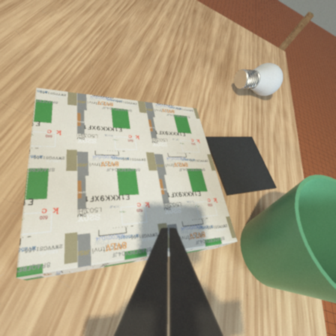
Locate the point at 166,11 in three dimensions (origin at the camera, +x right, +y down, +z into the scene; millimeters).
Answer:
(-2, -265, 370)

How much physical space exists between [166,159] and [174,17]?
31.4 centimetres

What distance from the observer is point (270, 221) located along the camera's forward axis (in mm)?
168

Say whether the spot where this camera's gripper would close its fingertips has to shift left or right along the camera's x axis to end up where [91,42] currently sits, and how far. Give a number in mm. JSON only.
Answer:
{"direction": "left", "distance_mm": 94}

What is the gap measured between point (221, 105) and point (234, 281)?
0.708 ft

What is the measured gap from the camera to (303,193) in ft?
0.619

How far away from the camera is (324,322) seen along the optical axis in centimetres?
20.0

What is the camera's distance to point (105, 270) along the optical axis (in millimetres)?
157

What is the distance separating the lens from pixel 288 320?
0.189 m

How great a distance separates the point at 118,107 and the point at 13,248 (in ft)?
0.424

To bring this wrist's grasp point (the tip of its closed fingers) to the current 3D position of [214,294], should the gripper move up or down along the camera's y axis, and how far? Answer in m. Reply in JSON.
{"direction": "down", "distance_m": 0.064}

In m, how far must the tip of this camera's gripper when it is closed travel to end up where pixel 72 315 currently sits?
0.084

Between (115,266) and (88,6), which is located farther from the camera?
(88,6)

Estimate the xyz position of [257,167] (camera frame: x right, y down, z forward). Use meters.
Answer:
(0.107, 0.000, 0.262)

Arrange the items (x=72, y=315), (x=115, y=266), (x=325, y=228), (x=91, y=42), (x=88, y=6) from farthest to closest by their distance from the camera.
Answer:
(x=88, y=6), (x=91, y=42), (x=325, y=228), (x=115, y=266), (x=72, y=315)

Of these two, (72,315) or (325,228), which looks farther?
(325,228)

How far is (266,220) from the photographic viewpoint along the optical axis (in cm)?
17.6

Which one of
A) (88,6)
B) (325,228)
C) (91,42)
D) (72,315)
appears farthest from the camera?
(88,6)

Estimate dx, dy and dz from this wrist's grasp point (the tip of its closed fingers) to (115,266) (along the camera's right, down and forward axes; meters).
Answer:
(-0.039, 0.034, 0.031)

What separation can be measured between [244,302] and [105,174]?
0.512 feet

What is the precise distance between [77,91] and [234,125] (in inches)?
7.63

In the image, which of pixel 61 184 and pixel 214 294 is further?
pixel 214 294

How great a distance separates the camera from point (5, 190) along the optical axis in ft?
0.521

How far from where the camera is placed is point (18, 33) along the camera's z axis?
0.761ft

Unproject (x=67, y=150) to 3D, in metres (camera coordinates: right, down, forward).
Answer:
(-0.071, -0.012, 0.154)

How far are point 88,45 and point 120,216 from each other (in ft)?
0.735

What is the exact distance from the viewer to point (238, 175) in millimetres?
245
